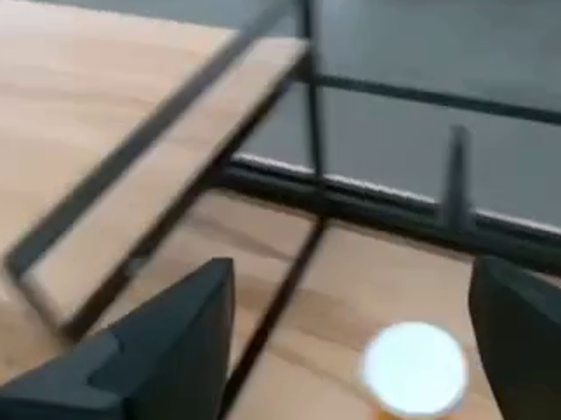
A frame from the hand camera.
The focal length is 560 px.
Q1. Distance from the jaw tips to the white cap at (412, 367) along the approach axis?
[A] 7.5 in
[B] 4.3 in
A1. [B] 4.3 in

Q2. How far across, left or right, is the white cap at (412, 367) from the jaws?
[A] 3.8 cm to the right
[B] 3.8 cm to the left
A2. [A] 3.8 cm to the right

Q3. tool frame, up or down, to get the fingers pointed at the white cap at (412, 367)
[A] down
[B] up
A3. [A] down

